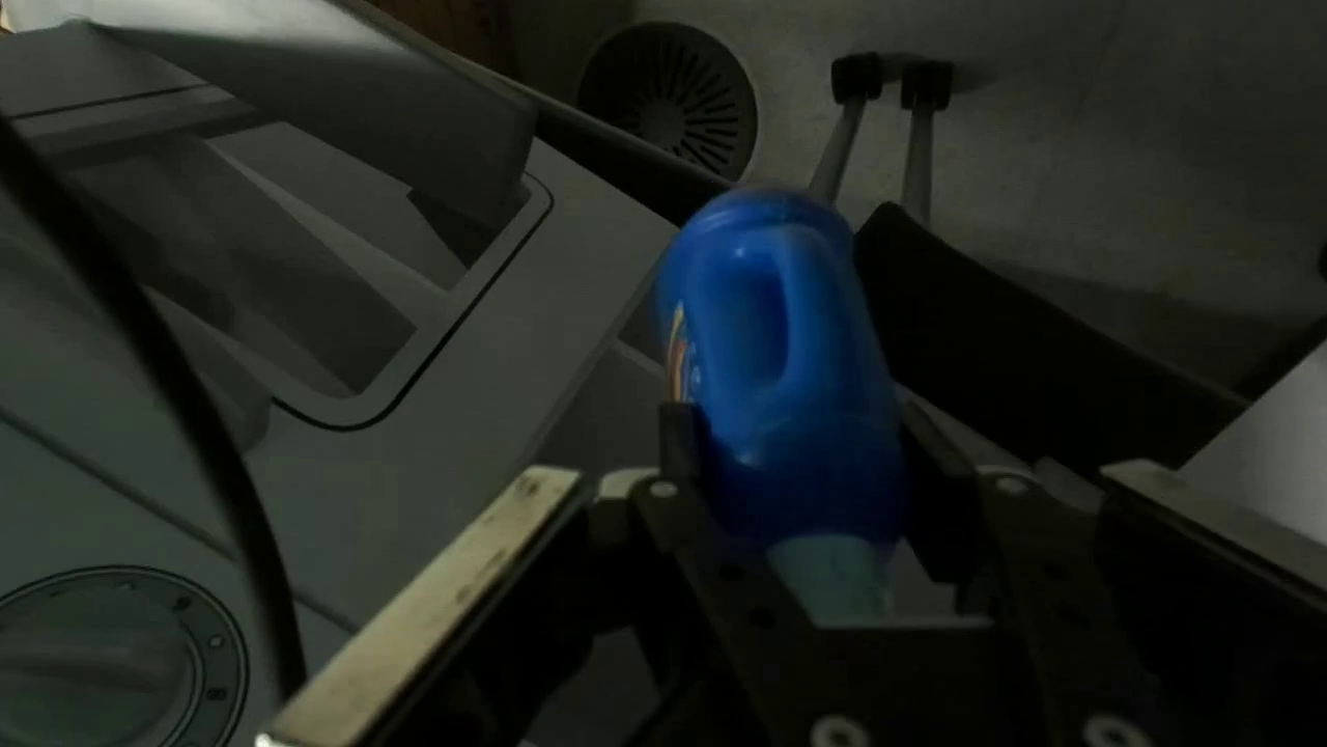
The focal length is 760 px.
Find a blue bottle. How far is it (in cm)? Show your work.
Location: (775, 359)
Endpoints: (694, 403), (881, 352)
Size in pixels = √((881 − 694)² + (403 − 352)²) = 194 px
Physical size ≈ 3.9 cm
Distance from the camera = focal length × physical size ÷ size in pixels = 760 × 3.9 ÷ 194 = 15.3 cm
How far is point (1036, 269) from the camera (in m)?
0.941
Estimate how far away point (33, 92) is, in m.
0.269
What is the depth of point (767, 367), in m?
0.153
